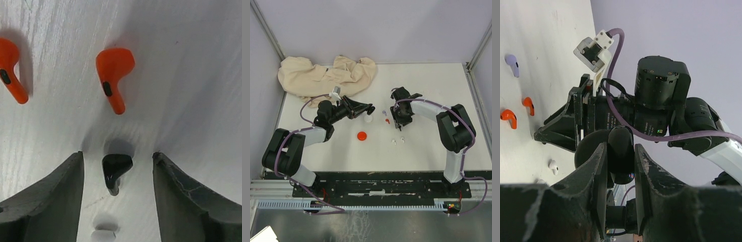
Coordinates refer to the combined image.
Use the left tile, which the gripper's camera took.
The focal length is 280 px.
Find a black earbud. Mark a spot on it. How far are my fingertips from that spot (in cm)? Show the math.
Where the fingertips would meet: pixel (118, 157), depth ≈ 14.9 cm
Black earbud: pixel (116, 168), depth ≈ 14.7 cm
Forward = object depth − fingertip depth = 14.7 − 14.9 = -0.2 cm
Right of the fingertips ≈ -0.1 cm
Down from the fingertips ≈ 0.5 cm
Straight-line distance = √(forward² + right² + down²) = √((-0.2)² + (-0.1)² + 0.5²) = 0.5 cm
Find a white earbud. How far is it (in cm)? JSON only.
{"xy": [102, 240], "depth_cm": 18.8}
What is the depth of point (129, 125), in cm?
14.1
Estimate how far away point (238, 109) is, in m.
0.131
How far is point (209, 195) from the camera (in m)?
0.090
